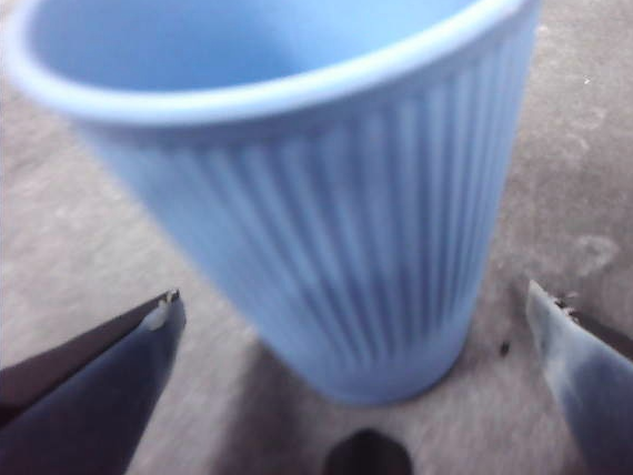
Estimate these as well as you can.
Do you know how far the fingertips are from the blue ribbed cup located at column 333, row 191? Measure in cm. 7.8 centimetres
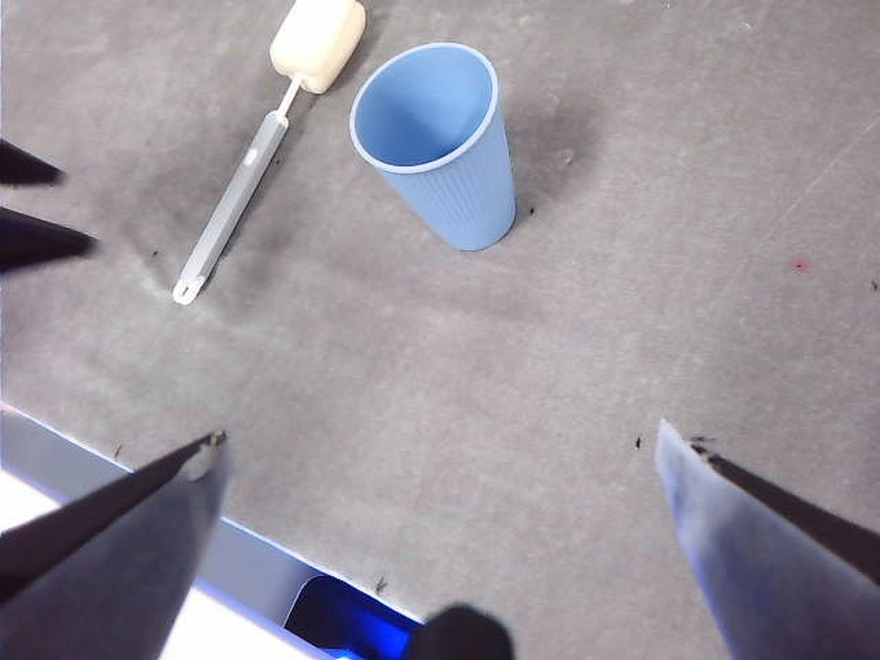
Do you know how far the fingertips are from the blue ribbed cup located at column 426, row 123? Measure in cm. 29.3 centimetres
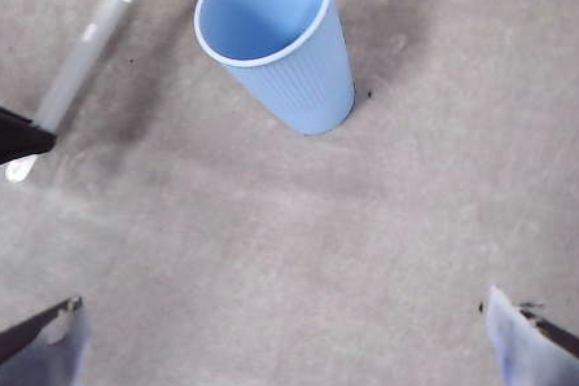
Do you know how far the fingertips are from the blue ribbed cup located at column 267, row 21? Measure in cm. 29.3 centimetres
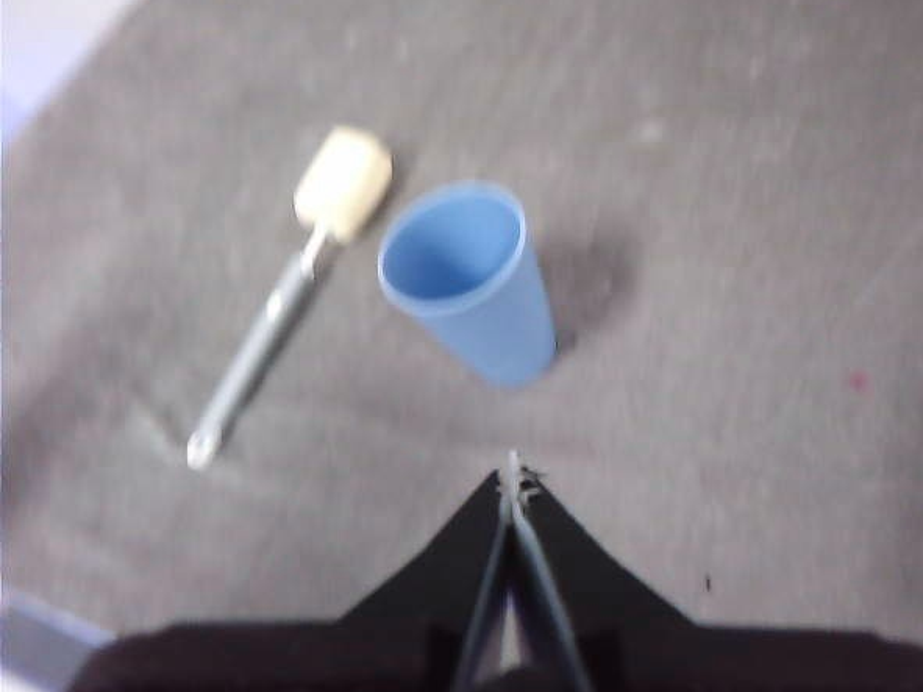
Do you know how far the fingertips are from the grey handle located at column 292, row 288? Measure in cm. 43.0 centimetres
